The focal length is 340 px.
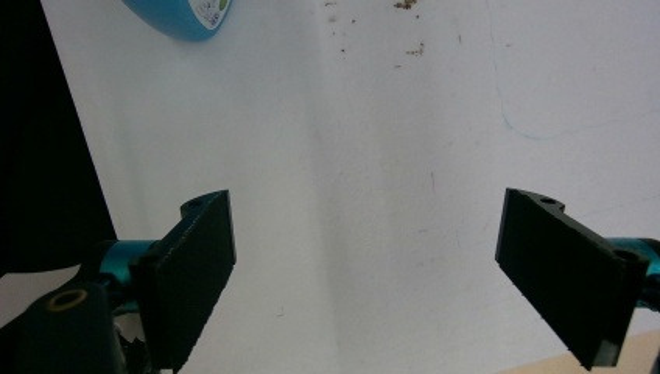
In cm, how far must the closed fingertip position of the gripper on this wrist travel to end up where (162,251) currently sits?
6.1

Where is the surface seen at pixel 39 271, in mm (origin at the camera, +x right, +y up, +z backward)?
(-341, -101, -396)

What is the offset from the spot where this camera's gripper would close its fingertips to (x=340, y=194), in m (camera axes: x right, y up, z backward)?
(-0.001, 0.001, -0.142)

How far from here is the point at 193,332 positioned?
3.02 inches

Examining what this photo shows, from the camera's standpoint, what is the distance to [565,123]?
0.266m

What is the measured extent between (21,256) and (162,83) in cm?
27.6

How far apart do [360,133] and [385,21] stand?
81 millimetres

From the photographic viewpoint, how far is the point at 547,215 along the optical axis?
0.084 meters

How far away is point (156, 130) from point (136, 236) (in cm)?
7.8

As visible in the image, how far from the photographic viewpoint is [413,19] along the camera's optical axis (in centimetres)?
24.2

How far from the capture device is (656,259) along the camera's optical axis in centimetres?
7.2

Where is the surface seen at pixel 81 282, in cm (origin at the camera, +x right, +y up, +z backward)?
(-4.7, -1.8, -6.3)

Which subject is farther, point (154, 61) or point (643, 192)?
point (643, 192)

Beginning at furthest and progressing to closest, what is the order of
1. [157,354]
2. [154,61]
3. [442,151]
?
[442,151] → [154,61] → [157,354]

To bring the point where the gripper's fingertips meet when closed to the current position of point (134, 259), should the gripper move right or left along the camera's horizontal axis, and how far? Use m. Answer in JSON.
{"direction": "left", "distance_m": 0.047}

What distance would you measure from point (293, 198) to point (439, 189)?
113 mm

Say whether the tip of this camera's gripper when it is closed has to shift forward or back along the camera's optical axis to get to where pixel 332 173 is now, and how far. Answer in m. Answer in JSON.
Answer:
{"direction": "forward", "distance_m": 0.139}

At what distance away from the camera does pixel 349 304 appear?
267 mm

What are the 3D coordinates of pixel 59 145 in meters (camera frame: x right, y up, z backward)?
(-0.246, 0.037, -0.307)

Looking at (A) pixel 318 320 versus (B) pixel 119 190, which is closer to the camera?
(B) pixel 119 190

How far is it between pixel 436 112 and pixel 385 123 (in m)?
0.040

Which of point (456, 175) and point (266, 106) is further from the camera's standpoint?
point (456, 175)

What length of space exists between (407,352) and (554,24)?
282 mm

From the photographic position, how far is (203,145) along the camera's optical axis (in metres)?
0.239

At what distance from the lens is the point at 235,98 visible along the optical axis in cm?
23.7

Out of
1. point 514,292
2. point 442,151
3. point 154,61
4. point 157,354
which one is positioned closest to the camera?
point 157,354

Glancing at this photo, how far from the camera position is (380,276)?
0.266 m
